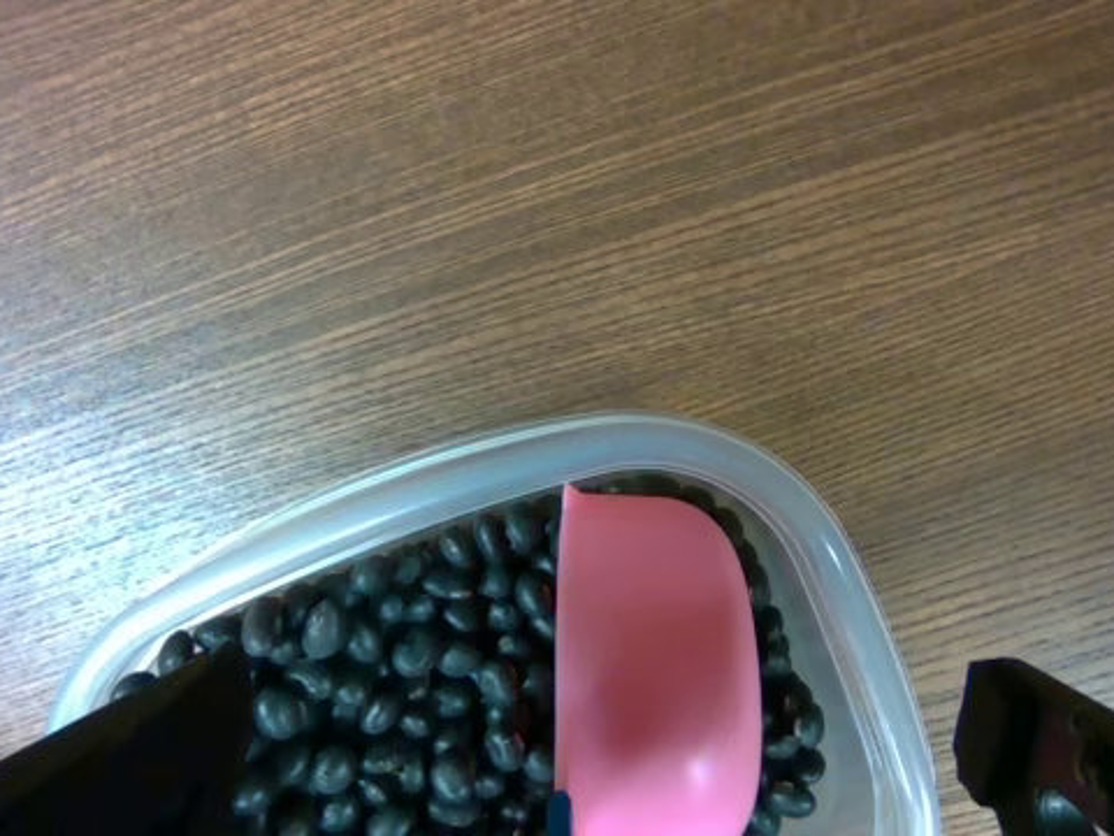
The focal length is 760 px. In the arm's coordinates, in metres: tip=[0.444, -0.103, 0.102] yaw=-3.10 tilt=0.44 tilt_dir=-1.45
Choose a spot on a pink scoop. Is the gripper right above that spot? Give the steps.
Pink scoop: pixel (657, 649)
Spot straight below the gripper: (624, 617)
Offset right in the picture: about 0.006 m
Offset up in the picture: about -0.005 m
Picture right, in the arm's axes = (cos(yaw), sin(yaw)) = (cos(-3.10), sin(-3.10)) = (-0.999, -0.042)
Picture up, in the arm's axes = (-sin(yaw), cos(yaw)) = (0.042, -0.999)
Move = offset right * picture right + offset up * picture up = 0.006 * (-0.999, -0.042) + (-0.005) * (0.042, -0.999) = (-0.006, 0.005) m
Target = tip + move = (0.444, -0.103) + (-0.006, 0.005) = (0.438, -0.098) m
Length of the move = sqrt((-0.006)^2 + 0.005^2) = 0.008 m
Lined up (within 0.02 m)? 0.008 < 0.02, so yes
